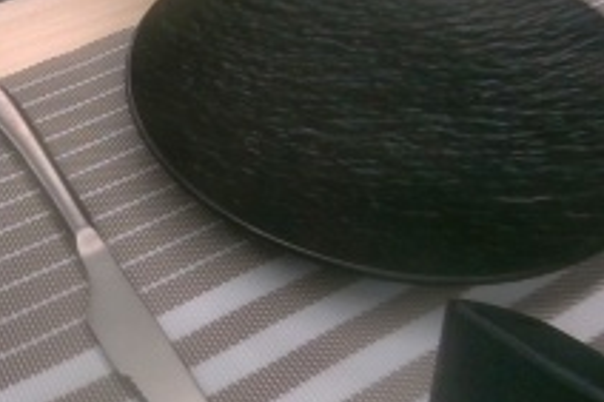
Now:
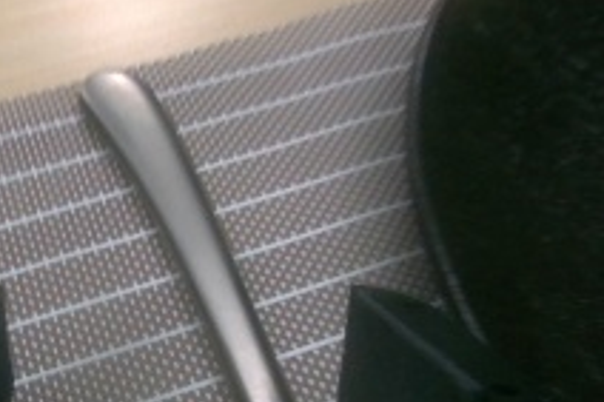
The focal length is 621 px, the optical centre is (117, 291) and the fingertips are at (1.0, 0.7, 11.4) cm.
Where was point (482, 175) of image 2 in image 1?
[168, 90]
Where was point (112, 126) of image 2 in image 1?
out of view
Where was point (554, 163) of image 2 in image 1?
[212, 84]
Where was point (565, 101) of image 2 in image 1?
[220, 57]
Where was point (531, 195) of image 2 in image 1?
[198, 98]
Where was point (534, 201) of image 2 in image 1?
[199, 100]
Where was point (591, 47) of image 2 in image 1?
[233, 31]
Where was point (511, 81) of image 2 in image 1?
[187, 50]
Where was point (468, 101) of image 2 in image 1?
[160, 59]
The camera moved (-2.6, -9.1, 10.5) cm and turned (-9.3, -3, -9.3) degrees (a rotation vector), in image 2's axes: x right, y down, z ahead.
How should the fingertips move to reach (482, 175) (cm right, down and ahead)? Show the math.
Same point in image 1: (168, 90)
Lens distortion: small
Corrected for the turn = (168, 90) rotated by (9.3, 3, 9.3) degrees = (248, -15)
Disparity in x = 248 − 482 = -234 px
Pixels from centre = 248 − 117 = 131 px
Depth = (focal length × move right − pixels from centre × move ahead) ÷ disparity = (621 × (-2.6) − 131 × 10.5) ÷ (-234) = (-1614.6 − 1375.5) ÷ (-234) = -2990.1 ÷ (-234) = 12.8 cm
Right of the camera = (x − centre x) × depth ÷ focal length = (482 − 117) × 12.8 ÷ 621 = 7.5 cm
Down from the camera = (y − centre y) × depth ÷ focal length = (175 − 291) × 12.8 ÷ 621 = -2.4 cm
Offset = (right, down, depth) − fingertips = (7.5, -2.4, 12.8) − (1.0, 0.7, 11.4) = (6.5, -3.1, 1.4) cm
Would closing now pinch that exact spot? no
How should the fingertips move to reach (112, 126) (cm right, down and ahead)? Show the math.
Same point in image 1: out of view, so can't triangulate
Estimated depth ≈ 15.3 cm
Right of the camera = (x − centre x) × depth ÷ focal length = (112 − 117) × 15.3 ÷ 621 = -0.1 cm
Down from the camera = (y − centre y) × depth ÷ focal length = (126 − 291) × 15.3 ÷ 621 = -4.1 cm
Offset = (right, down, depth) − fingertips = (-0.1, -4.1, 15.3) − (1.0, 0.7, 11.4) = (-1.1, -4.8, 3.9) cm
Would closing now pinch that exact spot? no
